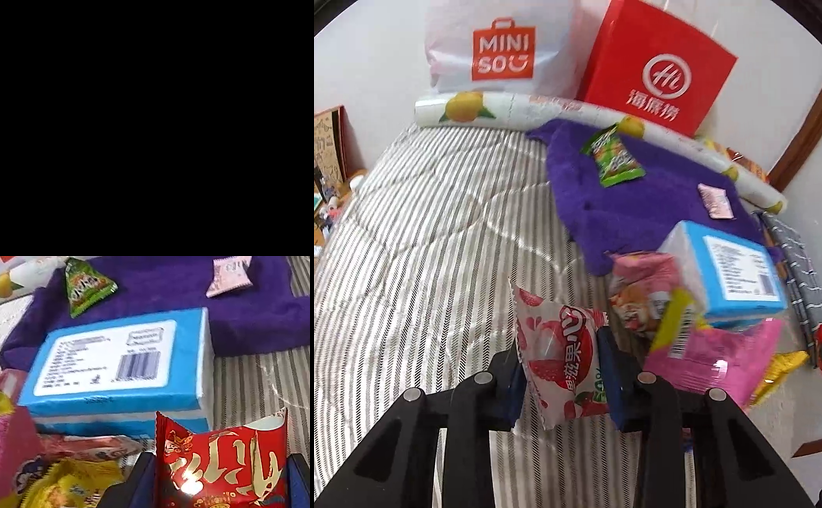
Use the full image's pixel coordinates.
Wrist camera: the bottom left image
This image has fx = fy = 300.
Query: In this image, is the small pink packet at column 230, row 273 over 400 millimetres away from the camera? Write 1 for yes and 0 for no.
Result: 0
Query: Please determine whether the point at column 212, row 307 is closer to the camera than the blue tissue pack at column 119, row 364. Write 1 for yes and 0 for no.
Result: 0
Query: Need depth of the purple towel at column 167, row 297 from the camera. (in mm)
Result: 358
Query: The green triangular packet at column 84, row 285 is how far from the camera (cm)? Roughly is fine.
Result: 38
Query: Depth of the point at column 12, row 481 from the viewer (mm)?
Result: 186
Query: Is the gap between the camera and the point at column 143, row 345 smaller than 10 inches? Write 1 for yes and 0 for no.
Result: 1
